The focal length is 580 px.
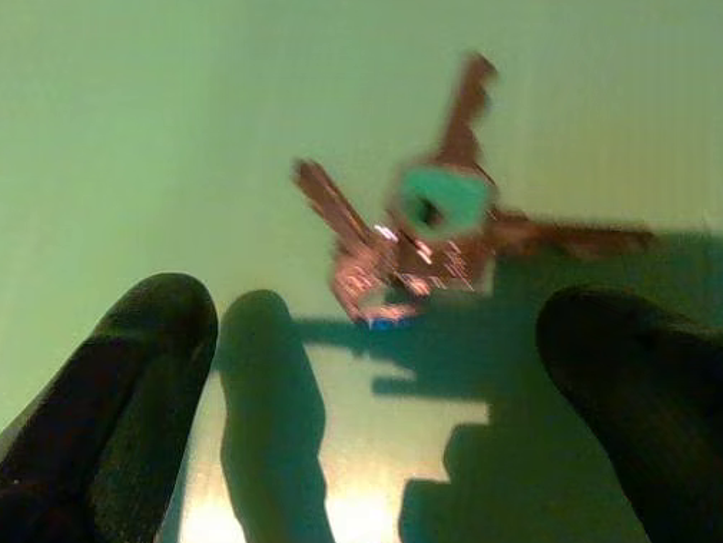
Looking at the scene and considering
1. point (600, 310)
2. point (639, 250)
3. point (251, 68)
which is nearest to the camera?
point (600, 310)

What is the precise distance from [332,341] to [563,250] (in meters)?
0.05

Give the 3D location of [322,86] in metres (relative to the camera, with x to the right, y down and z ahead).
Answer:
(-0.010, -0.044, 0.139)

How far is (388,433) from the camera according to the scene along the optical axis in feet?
0.37

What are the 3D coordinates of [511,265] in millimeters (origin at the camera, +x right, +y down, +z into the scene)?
(30, -1, 116)

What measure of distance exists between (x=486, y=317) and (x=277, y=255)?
46mm

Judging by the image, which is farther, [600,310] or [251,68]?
[251,68]

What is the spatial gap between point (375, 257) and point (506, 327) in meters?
0.03

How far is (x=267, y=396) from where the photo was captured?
0.384 ft

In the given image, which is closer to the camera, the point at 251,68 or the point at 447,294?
the point at 447,294

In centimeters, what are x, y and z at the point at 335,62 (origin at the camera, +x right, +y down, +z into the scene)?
(-0.6, -5.1, 14.1)

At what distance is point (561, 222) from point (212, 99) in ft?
0.29

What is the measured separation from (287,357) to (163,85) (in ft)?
0.27

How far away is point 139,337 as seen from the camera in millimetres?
75

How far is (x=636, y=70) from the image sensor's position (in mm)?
127

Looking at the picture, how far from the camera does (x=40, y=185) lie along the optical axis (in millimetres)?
146

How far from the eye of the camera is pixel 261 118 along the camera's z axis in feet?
0.46

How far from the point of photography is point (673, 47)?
0.419 ft

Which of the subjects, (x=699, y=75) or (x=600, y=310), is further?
(x=699, y=75)

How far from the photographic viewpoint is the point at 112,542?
63mm

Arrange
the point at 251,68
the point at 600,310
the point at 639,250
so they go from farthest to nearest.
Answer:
the point at 251,68, the point at 639,250, the point at 600,310

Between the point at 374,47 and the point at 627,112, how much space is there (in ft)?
0.20

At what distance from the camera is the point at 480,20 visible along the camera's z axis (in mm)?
137
